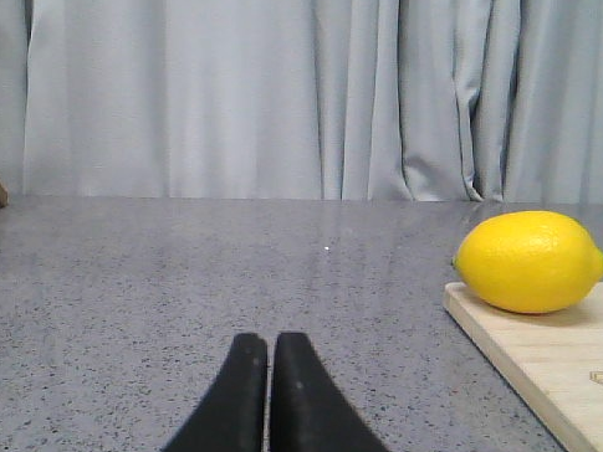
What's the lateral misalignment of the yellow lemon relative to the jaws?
The left-right offset of the yellow lemon with respect to the end effector is 160 millimeters to the right.
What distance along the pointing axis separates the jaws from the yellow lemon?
The remaining forward travel before the fingers are even with the yellow lemon is 242 millimeters.
